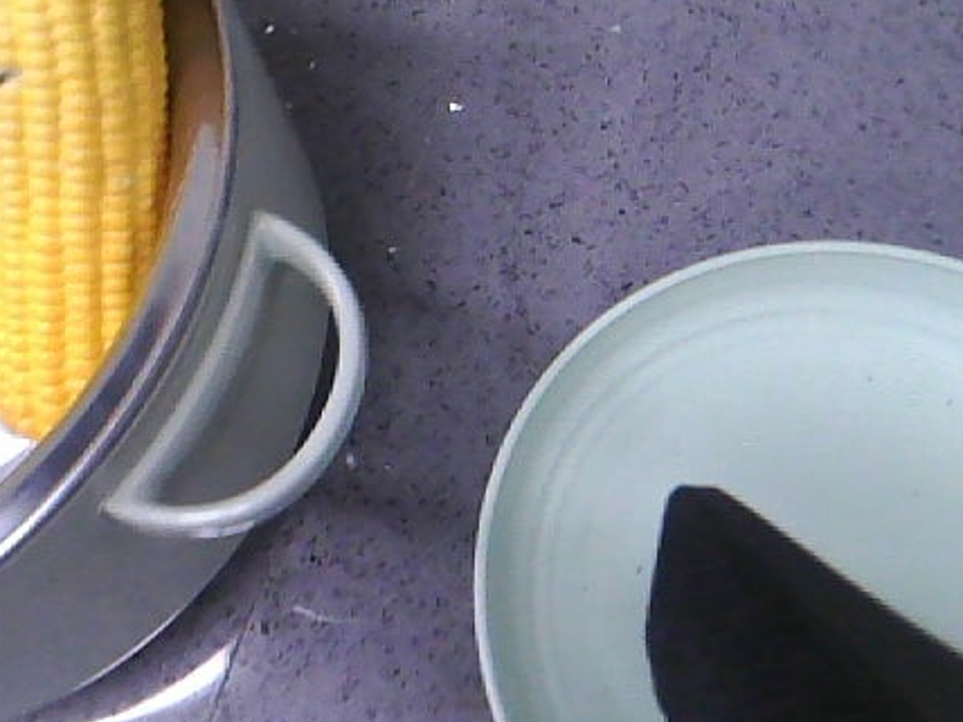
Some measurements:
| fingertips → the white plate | 25.1 cm |
